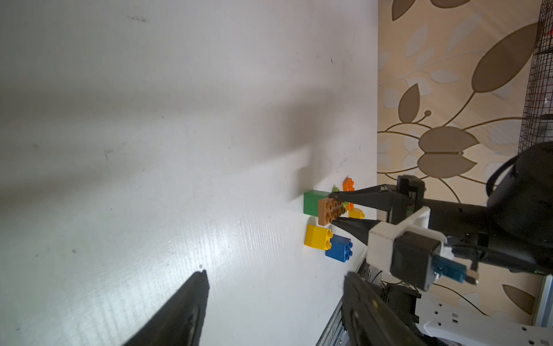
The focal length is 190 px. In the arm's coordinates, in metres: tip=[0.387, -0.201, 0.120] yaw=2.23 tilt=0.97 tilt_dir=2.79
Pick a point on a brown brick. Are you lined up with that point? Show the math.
Brown brick: pixel (330, 211)
Spot straight below the gripper: (180, 236)
Error right in the image ~ 0.195 m
Error up in the image ~ -0.006 m (as if seen from straight overhead; perspective puts the point's pixel above the landing spot)
Image right, in the arm's axes = (cos(yaw), sin(yaw)) = (cos(2.23), sin(2.23)) = (-0.612, 0.790)
Image up, in the arm's axes = (-sin(yaw), cos(yaw)) = (-0.790, -0.612)
Move = error right * image right + error up * image up = 0.195 * (-0.612, 0.790) + (-0.006) * (-0.790, -0.612) = (-0.115, 0.158) m
Target = tip + move = (0.387, -0.201) + (-0.115, 0.158) = (0.272, -0.043) m
Length of the move = sqrt((-0.115)**2 + 0.158**2) = 0.195 m
Lined up (within 0.02 m)? 0.195 >= 0.02, so no
